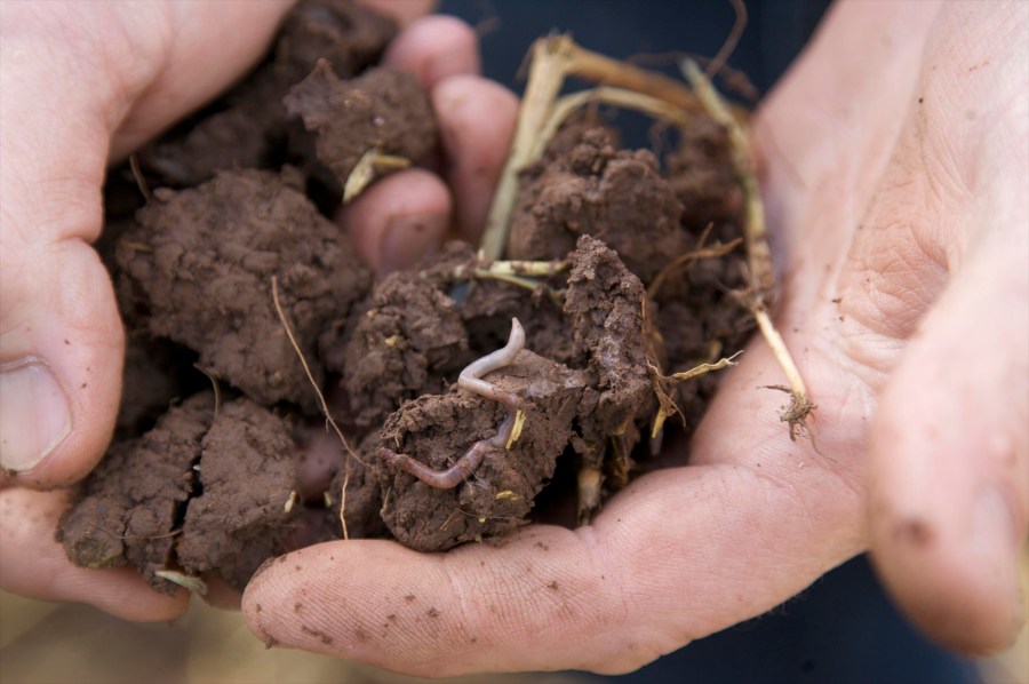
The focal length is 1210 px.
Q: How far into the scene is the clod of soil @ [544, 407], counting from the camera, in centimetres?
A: ~20.1 cm
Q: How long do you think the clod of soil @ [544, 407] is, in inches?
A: ~2.3 in
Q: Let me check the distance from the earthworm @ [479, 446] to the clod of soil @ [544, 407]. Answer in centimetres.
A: ~1.3 cm
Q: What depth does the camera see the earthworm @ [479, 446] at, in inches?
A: ~7.7 in
